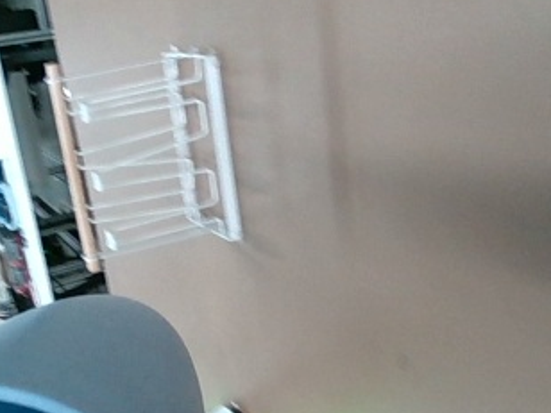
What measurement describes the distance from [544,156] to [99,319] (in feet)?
1.139

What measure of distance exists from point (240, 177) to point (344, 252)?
214 mm

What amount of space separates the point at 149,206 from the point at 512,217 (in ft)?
2.594

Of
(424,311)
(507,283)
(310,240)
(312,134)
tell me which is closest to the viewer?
(507,283)

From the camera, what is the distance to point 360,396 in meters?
0.712

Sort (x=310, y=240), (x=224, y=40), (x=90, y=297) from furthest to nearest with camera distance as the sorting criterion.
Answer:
1. (x=224, y=40)
2. (x=310, y=240)
3. (x=90, y=297)

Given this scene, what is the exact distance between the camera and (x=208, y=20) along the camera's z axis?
813mm

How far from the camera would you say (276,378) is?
895 millimetres

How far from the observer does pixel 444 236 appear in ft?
1.778

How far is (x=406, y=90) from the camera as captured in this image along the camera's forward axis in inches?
21.22

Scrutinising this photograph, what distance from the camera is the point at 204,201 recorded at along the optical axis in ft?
3.108

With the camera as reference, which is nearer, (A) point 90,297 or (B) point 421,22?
(A) point 90,297

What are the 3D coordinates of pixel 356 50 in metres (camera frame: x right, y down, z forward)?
(0.067, -0.129, 0.581)

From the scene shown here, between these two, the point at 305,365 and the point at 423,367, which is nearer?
the point at 423,367

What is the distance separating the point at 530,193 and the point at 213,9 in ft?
1.522

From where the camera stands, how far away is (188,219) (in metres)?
1.016

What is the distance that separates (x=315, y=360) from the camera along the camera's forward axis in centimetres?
78.3

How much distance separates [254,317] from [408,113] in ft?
1.452

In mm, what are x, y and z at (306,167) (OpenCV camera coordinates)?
(31, -39, 697)

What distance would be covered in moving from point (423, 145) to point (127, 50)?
680mm

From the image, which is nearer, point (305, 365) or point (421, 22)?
point (421, 22)

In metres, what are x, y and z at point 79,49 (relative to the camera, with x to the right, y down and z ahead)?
(-0.384, -0.308, 1.348)

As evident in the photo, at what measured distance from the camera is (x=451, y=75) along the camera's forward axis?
493 millimetres
